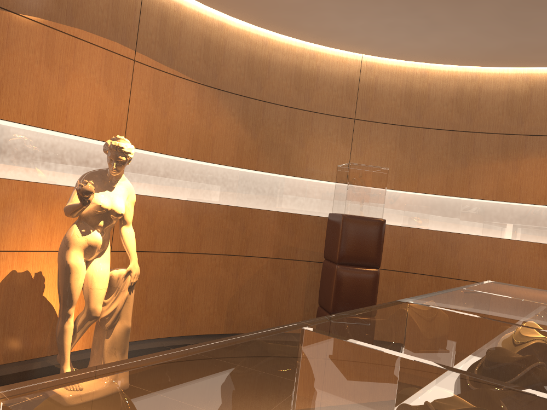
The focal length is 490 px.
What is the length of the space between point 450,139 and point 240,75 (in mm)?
2471

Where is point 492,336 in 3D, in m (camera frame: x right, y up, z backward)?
(0.50, -0.30, -1.11)

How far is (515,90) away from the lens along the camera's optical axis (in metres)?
5.34

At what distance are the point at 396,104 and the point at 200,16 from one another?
2389 millimetres

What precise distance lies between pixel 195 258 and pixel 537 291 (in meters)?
3.29

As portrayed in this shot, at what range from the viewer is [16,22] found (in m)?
3.40

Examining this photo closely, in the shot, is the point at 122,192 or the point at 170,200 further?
the point at 170,200

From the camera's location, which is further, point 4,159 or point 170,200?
point 170,200

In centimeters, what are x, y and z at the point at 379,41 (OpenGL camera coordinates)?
(109, 168, -499)

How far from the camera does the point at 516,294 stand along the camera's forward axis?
2.05 metres

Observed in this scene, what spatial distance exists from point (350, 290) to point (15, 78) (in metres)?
3.31

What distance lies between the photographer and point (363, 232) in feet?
15.3

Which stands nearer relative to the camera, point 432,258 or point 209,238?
point 209,238

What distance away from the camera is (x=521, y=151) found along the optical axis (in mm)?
5284

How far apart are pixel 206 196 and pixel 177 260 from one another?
2.29 feet

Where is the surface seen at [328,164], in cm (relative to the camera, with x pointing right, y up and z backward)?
(62, 46, -548)

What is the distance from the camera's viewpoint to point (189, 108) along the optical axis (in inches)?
185

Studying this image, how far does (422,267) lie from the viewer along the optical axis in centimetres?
552

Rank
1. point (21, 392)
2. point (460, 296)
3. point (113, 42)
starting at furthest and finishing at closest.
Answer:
point (113, 42) > point (460, 296) > point (21, 392)

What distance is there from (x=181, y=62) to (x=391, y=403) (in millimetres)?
4409

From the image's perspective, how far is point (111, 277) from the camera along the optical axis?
352 cm

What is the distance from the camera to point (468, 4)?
13.0 feet

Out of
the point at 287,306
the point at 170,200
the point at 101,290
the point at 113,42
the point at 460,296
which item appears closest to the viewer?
the point at 460,296
